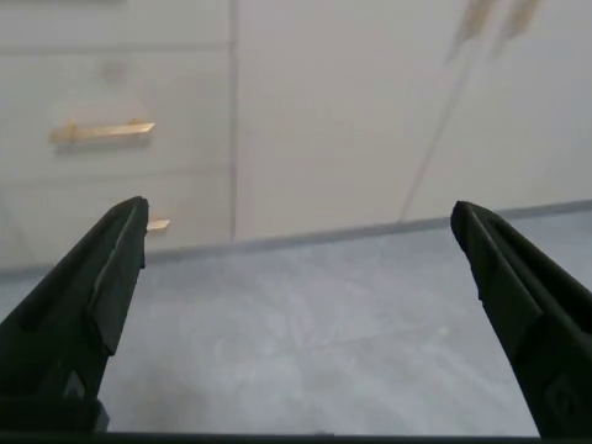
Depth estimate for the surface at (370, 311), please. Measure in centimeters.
95.3
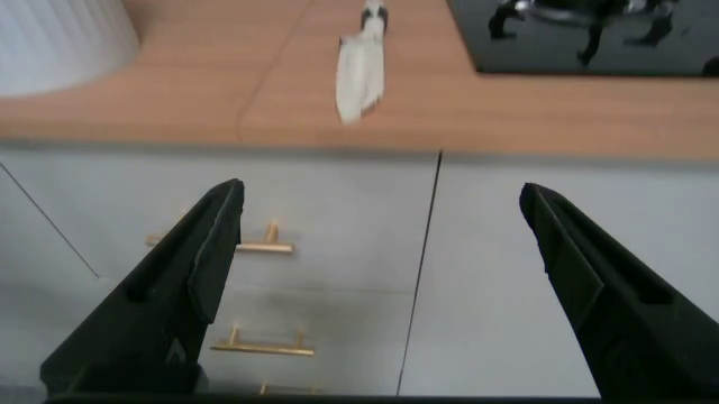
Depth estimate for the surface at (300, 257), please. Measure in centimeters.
48.9
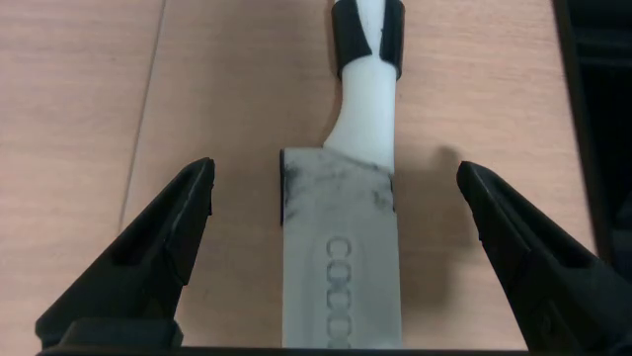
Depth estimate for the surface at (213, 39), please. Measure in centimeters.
16.9
